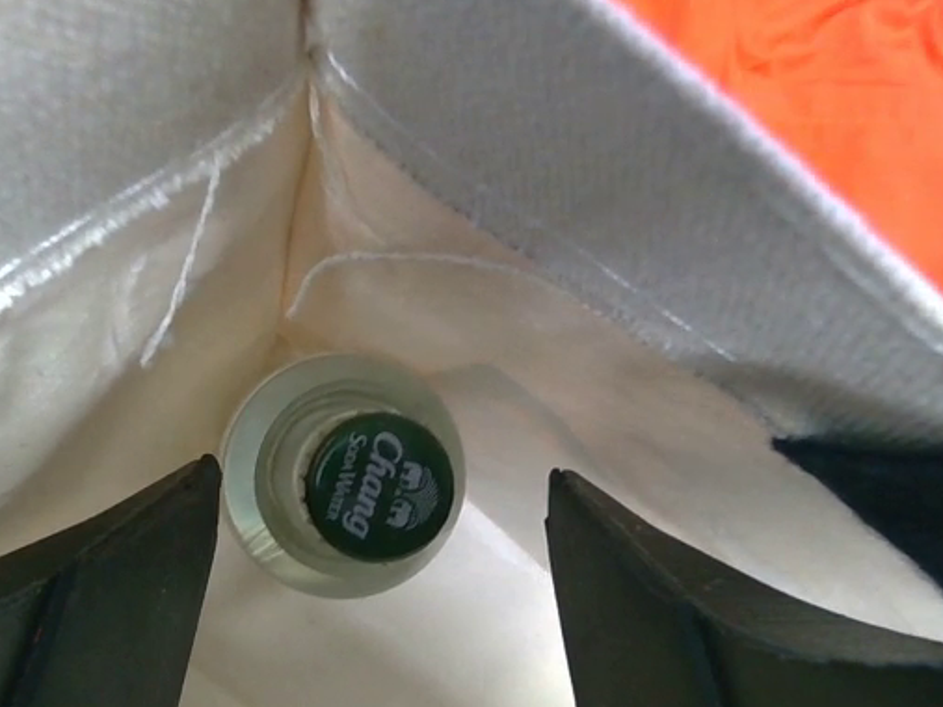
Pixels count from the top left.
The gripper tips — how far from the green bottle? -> 25 millimeters
